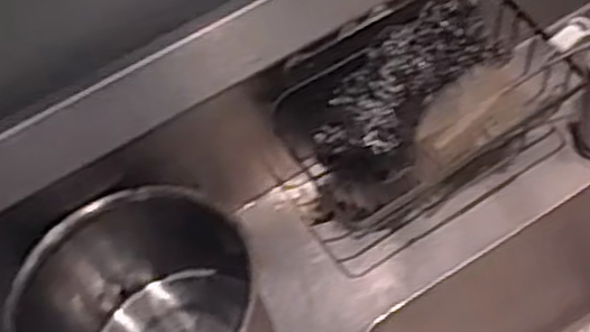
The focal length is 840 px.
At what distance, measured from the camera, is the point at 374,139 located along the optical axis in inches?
21.44

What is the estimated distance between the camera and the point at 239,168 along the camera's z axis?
2.070 feet

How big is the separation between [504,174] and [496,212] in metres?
0.033

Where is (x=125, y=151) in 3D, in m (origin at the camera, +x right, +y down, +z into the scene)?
(-0.111, -0.009, 0.590)

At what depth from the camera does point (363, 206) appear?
0.604m

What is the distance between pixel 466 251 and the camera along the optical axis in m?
0.625

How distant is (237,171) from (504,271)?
0.331 metres

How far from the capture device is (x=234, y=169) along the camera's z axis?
0.629 m

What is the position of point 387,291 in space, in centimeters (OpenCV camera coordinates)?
(6.8, 9.1, 60.5)

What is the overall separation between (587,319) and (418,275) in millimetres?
343

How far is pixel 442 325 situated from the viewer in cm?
77.9

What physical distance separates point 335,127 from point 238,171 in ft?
0.333

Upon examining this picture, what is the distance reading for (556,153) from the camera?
65.0 centimetres

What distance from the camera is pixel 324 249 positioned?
0.646 metres

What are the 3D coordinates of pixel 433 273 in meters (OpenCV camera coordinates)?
(0.104, 0.080, 0.615)

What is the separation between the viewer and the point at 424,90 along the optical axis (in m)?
0.581
